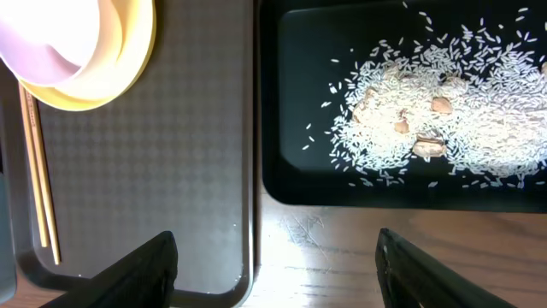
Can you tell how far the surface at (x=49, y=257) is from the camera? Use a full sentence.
From the lens, the surface at (x=49, y=257) is about 0.341 m away.

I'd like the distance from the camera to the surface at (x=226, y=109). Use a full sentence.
The surface at (x=226, y=109) appears at a camera distance of 0.280 m.

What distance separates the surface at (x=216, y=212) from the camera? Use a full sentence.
As far as I can tell, the surface at (x=216, y=212) is 0.294 m from the camera.

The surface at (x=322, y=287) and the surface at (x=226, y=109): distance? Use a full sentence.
Between the surface at (x=322, y=287) and the surface at (x=226, y=109), the distance is 0.207 m.

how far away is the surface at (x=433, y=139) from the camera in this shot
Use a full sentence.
From the lens, the surface at (x=433, y=139) is about 0.247 m away.

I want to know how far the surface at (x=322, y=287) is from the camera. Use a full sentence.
The distance from the camera to the surface at (x=322, y=287) is 0.284 m.

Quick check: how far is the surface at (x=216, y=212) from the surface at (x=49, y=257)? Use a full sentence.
The distance of the surface at (x=216, y=212) from the surface at (x=49, y=257) is about 0.231 m.

